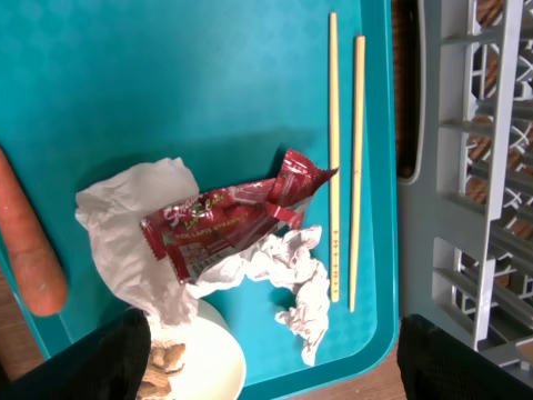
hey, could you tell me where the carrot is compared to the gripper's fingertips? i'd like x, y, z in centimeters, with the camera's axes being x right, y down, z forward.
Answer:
(-16.4, 0.6, 14.9)
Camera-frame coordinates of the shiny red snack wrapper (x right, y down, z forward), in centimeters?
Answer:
(-5.0, 2.0, 25.2)
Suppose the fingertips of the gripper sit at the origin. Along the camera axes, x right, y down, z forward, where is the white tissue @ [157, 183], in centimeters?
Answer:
(-8.3, -4.6, 16.0)
